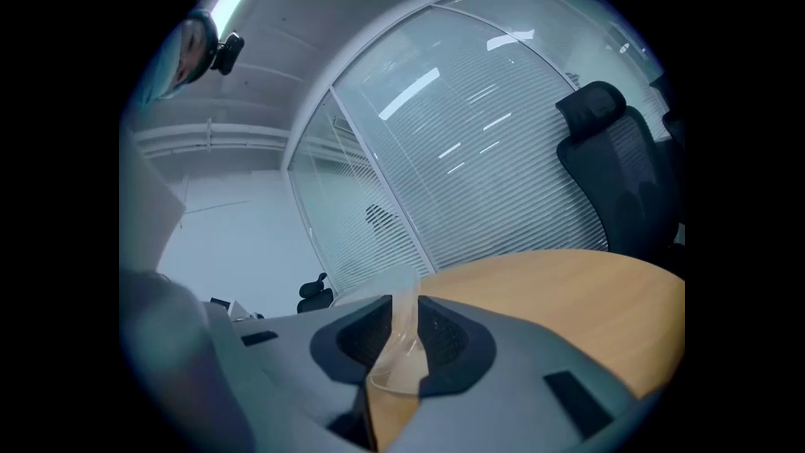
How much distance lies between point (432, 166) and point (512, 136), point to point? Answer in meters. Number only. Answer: 0.382
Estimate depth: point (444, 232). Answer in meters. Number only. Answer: 0.630
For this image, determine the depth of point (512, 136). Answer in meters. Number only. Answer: 0.402
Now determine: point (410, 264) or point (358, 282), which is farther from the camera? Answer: point (358, 282)
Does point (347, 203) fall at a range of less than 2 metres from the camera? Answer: Yes.
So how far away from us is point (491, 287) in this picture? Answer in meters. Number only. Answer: 0.324
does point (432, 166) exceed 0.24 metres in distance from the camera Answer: Yes.
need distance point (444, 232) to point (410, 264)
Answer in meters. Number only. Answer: 0.267
